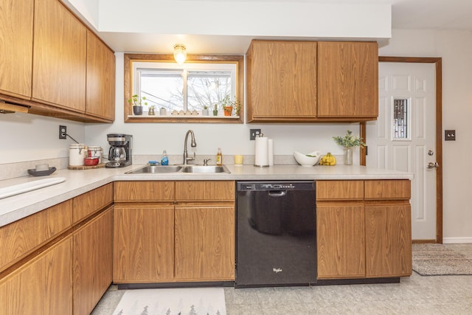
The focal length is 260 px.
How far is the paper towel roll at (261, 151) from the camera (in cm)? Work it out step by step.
Edge pixels: (261, 136), (261, 167)
Real size ≈ 28.5 cm
Size in the image = 167 - 136 = 31 px
Depth = focal length × real size / size in the image = 260 × 28.5 / 31 = 239.0 cm
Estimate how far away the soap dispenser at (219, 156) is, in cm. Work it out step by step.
Edge pixels: (219, 148), (219, 165)
Real size ≈ 17.4 cm
Size in the image = 165 - 148 = 17 px
Depth = focal length × real size / size in the image = 260 × 17.4 / 17 = 266.1 cm
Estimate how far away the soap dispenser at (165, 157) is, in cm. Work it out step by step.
Edge pixels: (164, 149), (164, 165)
Real size ≈ 16.0 cm
Size in the image = 165 - 149 = 16 px
Depth = focal length × real size / size in the image = 260 × 16.0 / 16 = 260.0 cm
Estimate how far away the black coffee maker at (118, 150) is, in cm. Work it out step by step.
Edge pixels: (118, 133), (118, 167)
Real size ≈ 31.3 cm
Size in the image = 167 - 133 = 34 px
Depth = focal length × real size / size in the image = 260 × 31.3 / 34 = 239.4 cm
